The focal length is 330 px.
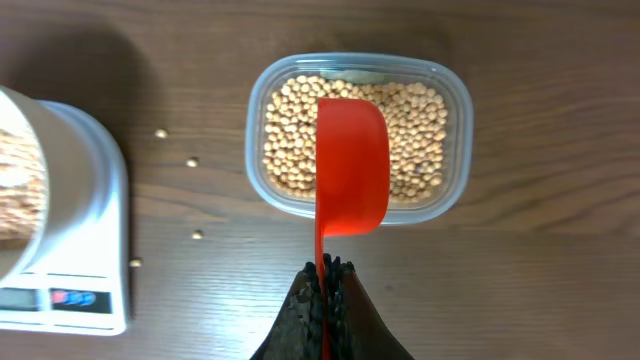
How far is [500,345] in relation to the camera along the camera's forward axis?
0.992 ft

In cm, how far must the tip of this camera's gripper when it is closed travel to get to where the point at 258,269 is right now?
23.3

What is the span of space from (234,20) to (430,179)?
0.758 ft

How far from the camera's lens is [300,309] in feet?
0.226

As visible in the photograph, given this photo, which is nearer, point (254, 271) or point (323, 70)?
point (323, 70)

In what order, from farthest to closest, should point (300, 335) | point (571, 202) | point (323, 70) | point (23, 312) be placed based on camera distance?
point (23, 312) > point (571, 202) > point (323, 70) > point (300, 335)

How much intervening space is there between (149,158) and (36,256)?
0.397 feet

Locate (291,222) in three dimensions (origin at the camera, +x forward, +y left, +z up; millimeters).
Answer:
(311, 24, -42)

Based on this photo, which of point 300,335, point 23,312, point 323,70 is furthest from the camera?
point 23,312

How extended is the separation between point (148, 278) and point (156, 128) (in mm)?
149

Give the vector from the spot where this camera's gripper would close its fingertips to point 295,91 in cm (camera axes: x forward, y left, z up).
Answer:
(15.5, 1.6, 10.1)

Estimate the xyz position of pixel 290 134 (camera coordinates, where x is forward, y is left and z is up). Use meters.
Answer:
(0.251, 0.020, 0.034)

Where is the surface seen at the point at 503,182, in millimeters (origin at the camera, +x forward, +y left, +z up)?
(297, -172, -4)

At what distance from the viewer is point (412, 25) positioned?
0.296 metres

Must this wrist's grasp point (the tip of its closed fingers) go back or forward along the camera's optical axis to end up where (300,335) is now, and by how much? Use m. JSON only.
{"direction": "back", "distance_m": 0.035}

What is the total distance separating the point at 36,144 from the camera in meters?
0.214

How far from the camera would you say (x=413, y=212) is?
23.7 cm

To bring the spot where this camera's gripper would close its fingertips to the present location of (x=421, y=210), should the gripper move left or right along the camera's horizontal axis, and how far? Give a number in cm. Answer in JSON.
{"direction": "right", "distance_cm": 7.7}

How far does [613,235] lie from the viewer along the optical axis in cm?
29.2

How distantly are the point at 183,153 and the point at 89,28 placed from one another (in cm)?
15.5

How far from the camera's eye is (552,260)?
0.296 meters

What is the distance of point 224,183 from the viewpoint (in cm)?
31.3

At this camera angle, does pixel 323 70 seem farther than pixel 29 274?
No

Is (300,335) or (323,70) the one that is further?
(323,70)

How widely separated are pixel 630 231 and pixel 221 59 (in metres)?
0.408

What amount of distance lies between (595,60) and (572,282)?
20.2cm

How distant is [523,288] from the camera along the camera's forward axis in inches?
11.77
